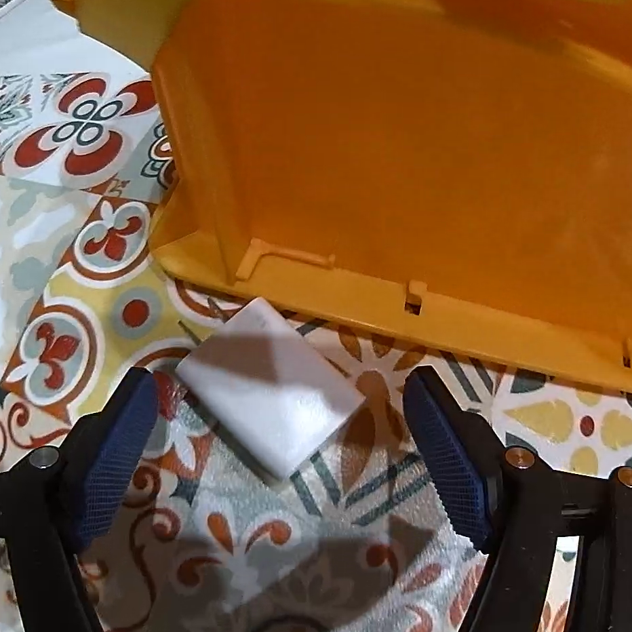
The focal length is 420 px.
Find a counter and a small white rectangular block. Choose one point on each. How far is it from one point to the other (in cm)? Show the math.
Counter: pixel (56, 33), depth: about 29.8 cm
Small white rectangular block: pixel (280, 396), depth: about 11.4 cm
Offset in the image plane: about 32.0 cm
Depth offset = 29.8 - 11.4 = 18.4 cm
Distance = sqrt(offset in the image plane^2 + depth offset^2) = sqrt(32.0^2 + 18.4^2) = 36.9 cm
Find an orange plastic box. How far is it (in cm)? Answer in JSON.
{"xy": [477, 152], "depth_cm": 7.5}
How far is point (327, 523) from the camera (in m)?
0.113
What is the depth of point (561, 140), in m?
0.062
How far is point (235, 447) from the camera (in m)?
0.127
